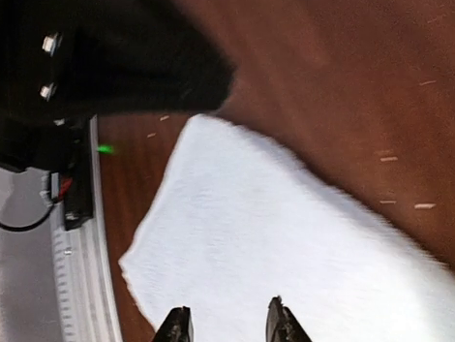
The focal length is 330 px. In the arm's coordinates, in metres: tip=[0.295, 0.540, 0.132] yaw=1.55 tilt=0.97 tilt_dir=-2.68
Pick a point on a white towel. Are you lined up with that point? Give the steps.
White towel: at (242, 230)
Spot straight below the gripper: (328, 298)
Error right in the image ≈ -0.057 m
Error up in the image ≈ 0.047 m
Image right, in the arm's axes = (cos(yaw), sin(yaw)) = (cos(1.55), sin(1.55)) = (0.021, 1.000)
Image up, in the arm's axes = (-sin(yaw), cos(yaw)) = (-1.000, 0.021)
Move = error right × image right + error up × image up = -0.057 × (0.021, 1.000) + 0.047 × (-1.000, 0.021) = (-0.048, -0.056) m
New position = tip + move = (0.295, 0.540) + (-0.048, -0.056) = (0.247, 0.484) m
Distance to move = √((-0.048)² + (-0.056)²) = 0.074 m
Lined up (within 0.02 m)? 0.074 ≥ 0.02, so no
